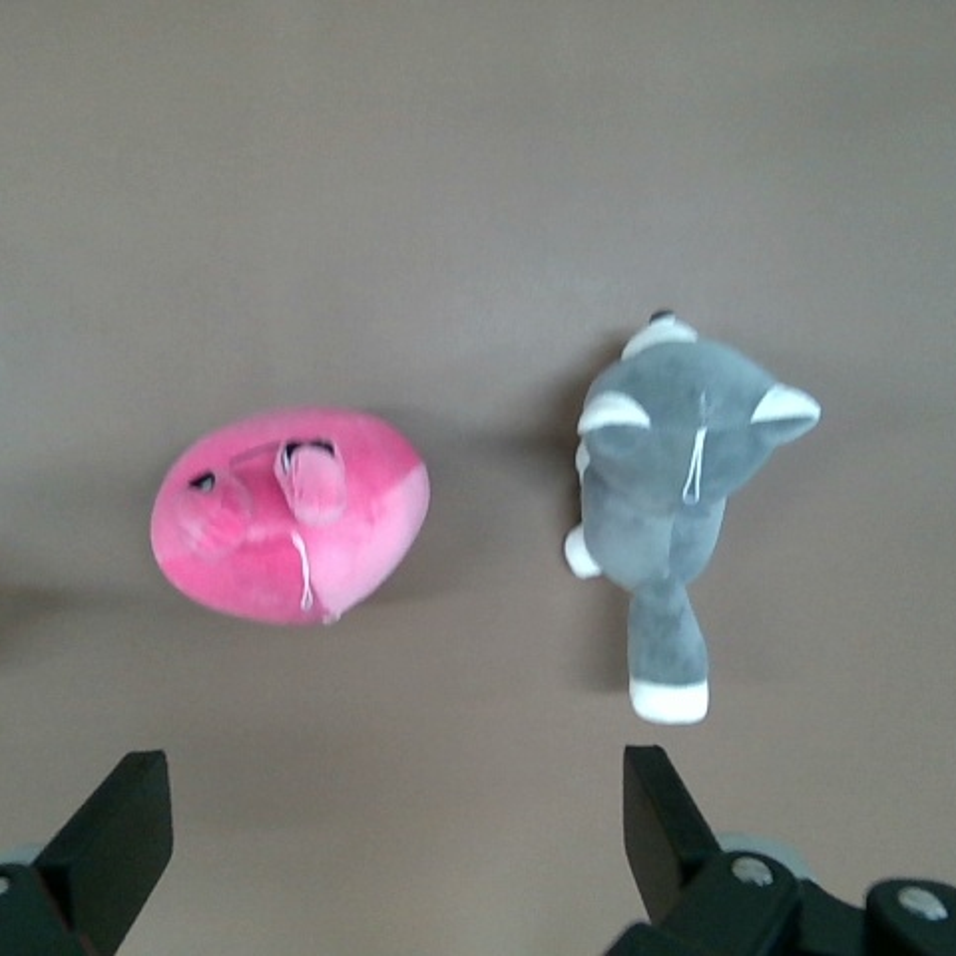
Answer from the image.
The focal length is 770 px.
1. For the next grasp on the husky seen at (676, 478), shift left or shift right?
right
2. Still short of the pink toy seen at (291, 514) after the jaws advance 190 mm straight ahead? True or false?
true
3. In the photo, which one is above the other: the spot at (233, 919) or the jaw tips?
the jaw tips
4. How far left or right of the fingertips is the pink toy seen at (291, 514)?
7.7 cm to the left
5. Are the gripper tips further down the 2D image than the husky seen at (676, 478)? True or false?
true
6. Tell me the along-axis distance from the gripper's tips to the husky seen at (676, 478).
approximately 30.4 cm
